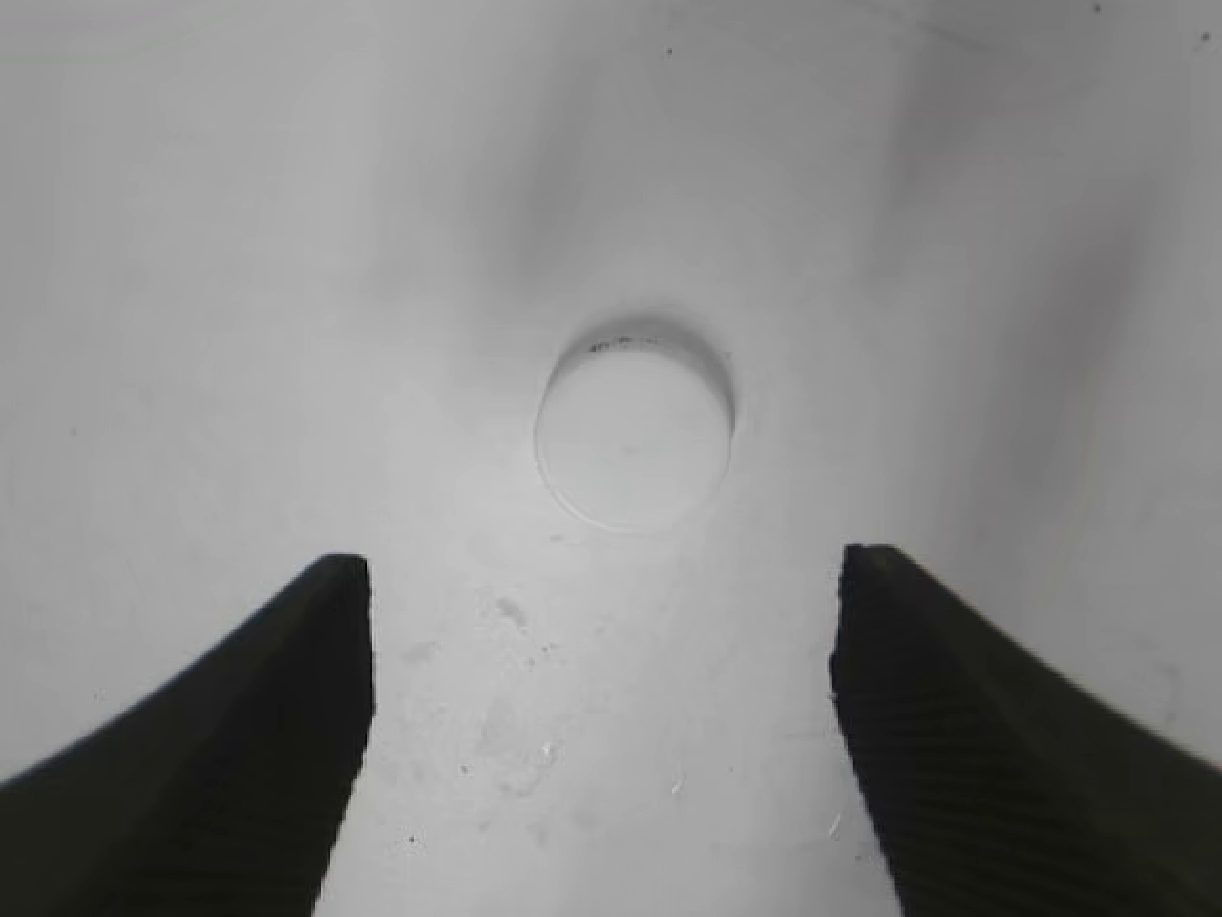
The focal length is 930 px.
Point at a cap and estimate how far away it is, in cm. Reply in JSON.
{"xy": [634, 432], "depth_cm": 19.6}
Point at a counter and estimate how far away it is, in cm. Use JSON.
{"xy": [231, 232], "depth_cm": 19.0}
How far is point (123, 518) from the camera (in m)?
0.21
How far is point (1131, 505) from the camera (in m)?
0.19
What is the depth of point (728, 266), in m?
0.18
